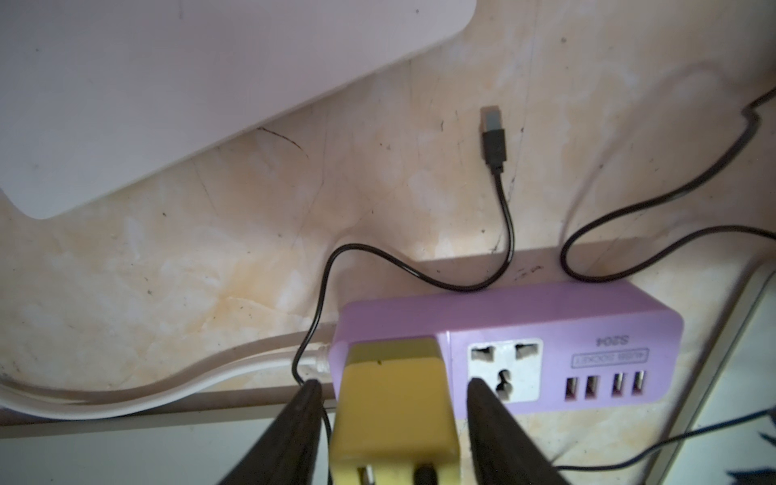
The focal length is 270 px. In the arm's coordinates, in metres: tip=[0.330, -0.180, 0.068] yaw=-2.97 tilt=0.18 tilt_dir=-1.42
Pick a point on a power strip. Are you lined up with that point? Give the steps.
Power strip: at (564, 346)
Spot straight below the gripper: (391, 394)
Offset right in the picture ~ 0.078 m
Offset up in the picture ~ -0.002 m
Picture right, in the arm's axes = (cos(yaw), sin(yaw)) = (cos(-2.97), sin(-2.97)) = (-0.985, -0.171)
Picture up, in the arm's axes = (-sin(yaw), cos(yaw)) = (0.171, -0.985)
Move = offset right * picture right + offset up * picture up = 0.078 * (-0.985, -0.171) + (-0.002) * (0.171, -0.985) = (-0.077, -0.011) m
Goal = tip + move = (0.330, -0.180) + (-0.077, -0.011) = (0.253, -0.191) m
Length of the move = sqrt((-0.077)**2 + (-0.011)**2) = 0.078 m
Lined up (within 0.02 m)? 0.078 >= 0.02, so no
